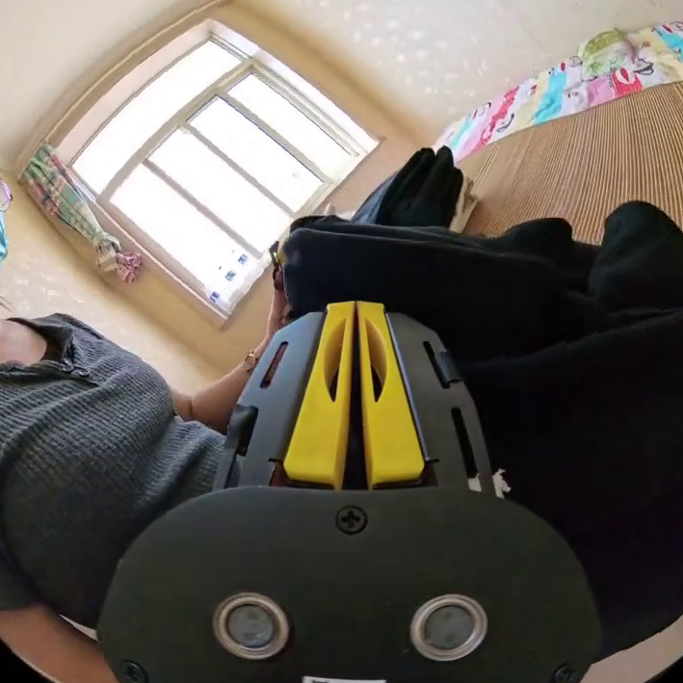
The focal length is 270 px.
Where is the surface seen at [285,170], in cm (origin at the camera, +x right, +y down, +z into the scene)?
(-44.7, -130.4, 178.9)

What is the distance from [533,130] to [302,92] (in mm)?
2025

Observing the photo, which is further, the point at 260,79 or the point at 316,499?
the point at 260,79

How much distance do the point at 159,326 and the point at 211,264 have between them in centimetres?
58.5

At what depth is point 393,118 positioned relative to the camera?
5.386ft

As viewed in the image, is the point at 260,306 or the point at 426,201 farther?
the point at 260,306

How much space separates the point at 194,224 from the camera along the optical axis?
1700mm

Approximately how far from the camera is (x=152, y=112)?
138.5 centimetres

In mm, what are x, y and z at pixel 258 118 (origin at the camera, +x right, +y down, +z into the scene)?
(-692, -1754, 1630)

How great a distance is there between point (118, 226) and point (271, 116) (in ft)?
4.883

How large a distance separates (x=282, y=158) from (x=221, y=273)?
40.06 inches

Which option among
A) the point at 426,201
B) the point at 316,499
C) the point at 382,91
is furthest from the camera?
the point at 382,91

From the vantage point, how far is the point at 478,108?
1.137 meters

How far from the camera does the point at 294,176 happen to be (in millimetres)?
1813

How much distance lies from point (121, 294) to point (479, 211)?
7.057 ft

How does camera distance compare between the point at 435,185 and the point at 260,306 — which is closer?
the point at 435,185

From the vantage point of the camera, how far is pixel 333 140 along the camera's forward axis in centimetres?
181.7

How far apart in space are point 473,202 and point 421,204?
0.170 m

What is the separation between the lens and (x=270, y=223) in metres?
1.825

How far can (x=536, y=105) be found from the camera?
56.0 cm

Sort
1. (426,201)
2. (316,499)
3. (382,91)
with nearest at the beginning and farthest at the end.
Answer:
(316,499), (426,201), (382,91)

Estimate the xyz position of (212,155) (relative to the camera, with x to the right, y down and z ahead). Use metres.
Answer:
(-1.019, -1.397, 1.620)

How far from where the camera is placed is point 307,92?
157.9 centimetres
